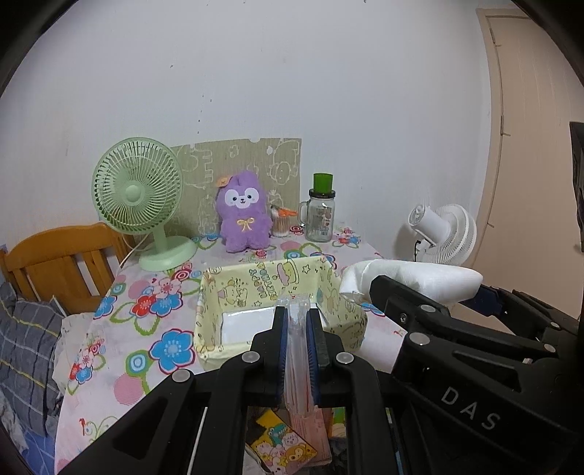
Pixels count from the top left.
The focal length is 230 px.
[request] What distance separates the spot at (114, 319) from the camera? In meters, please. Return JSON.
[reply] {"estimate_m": 0.33}
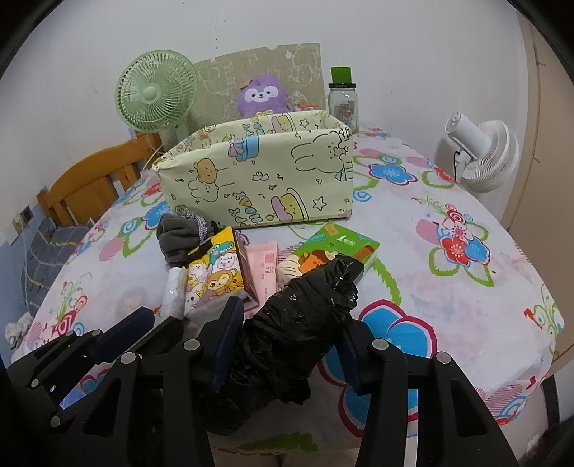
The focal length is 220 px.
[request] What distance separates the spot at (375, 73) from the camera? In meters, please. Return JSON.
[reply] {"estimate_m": 0.49}
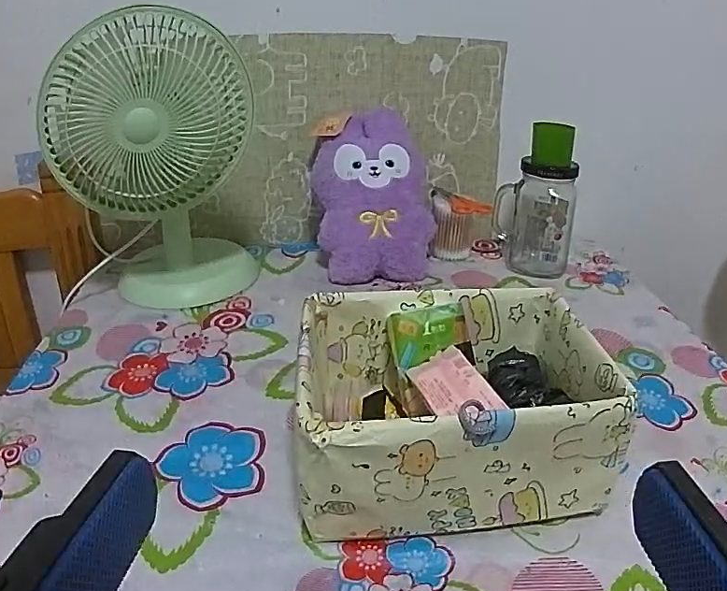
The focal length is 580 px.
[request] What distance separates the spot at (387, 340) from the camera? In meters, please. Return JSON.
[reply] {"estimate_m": 0.44}
